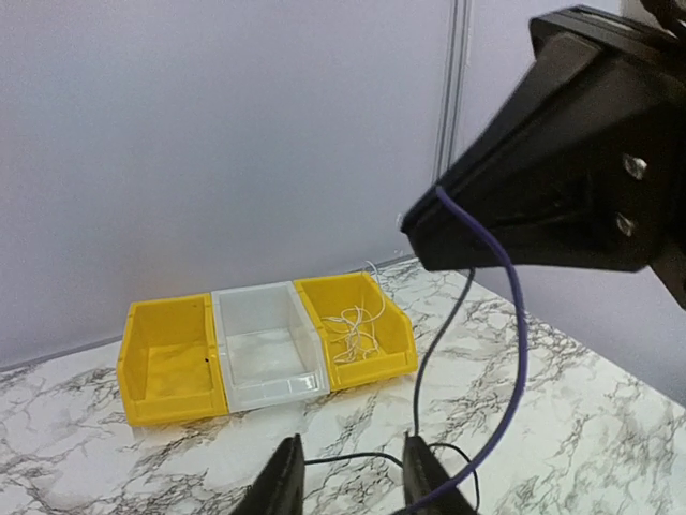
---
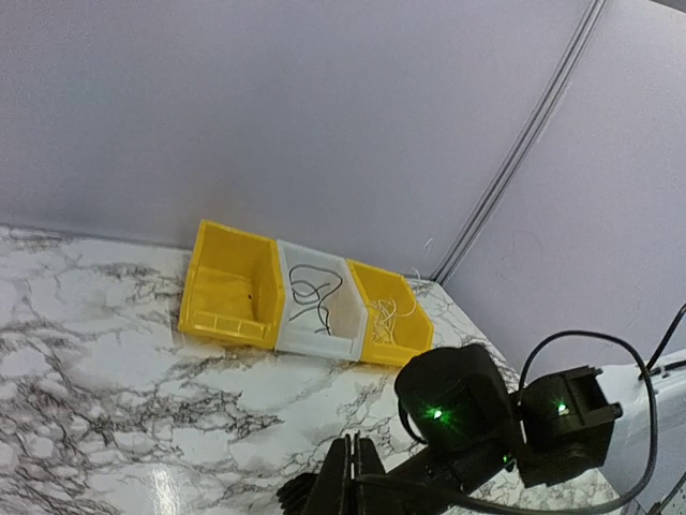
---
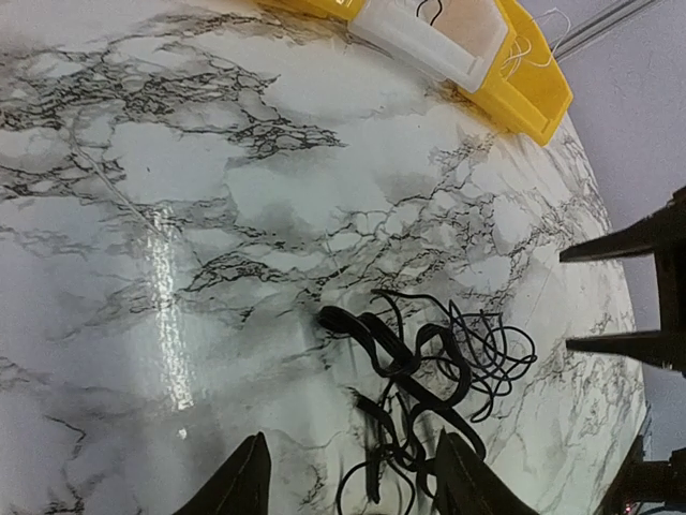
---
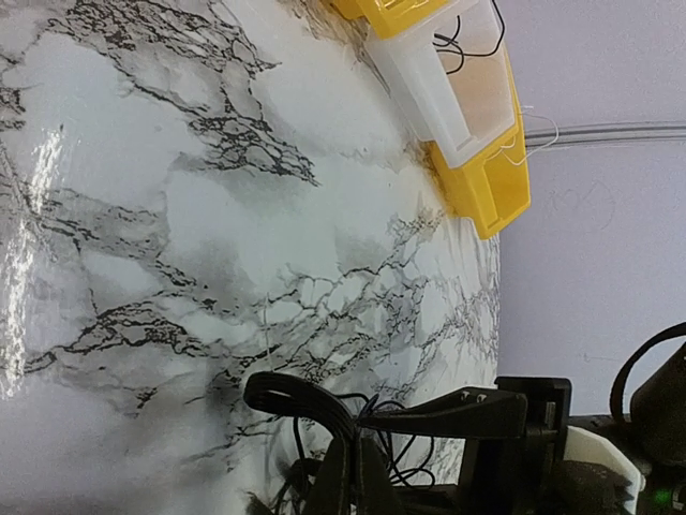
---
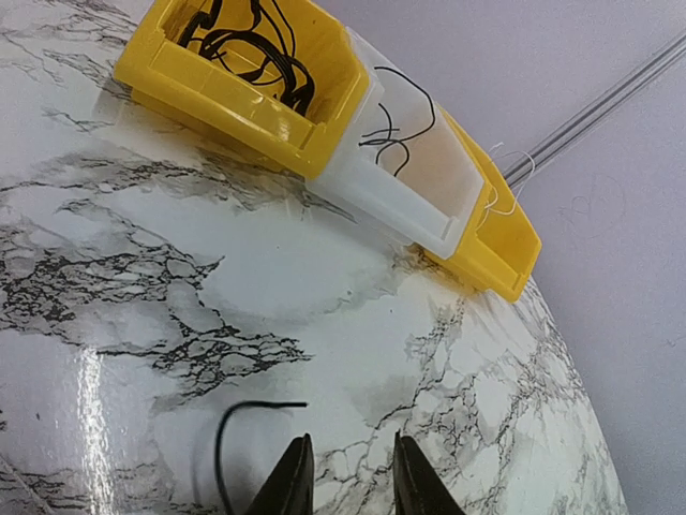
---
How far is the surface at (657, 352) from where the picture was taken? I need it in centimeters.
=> around 45.4 cm
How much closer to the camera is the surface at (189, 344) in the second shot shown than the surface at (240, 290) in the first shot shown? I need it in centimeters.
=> 9.7 cm
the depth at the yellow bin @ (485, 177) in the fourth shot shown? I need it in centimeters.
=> around 29.1 cm
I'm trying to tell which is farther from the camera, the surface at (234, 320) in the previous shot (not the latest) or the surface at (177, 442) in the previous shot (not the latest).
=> the surface at (234, 320) in the previous shot (not the latest)
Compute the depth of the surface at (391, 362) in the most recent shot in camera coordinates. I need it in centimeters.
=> around 19.2 cm
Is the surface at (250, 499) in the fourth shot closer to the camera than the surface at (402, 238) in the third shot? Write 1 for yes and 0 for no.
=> 1
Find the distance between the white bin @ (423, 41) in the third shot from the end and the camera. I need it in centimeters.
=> around 22.8 cm
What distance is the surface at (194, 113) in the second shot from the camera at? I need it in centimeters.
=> around 45.8 cm
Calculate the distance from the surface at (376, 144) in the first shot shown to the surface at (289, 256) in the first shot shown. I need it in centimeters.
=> around 26.9 cm
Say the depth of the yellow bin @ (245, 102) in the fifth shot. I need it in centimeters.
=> around 16.0 cm
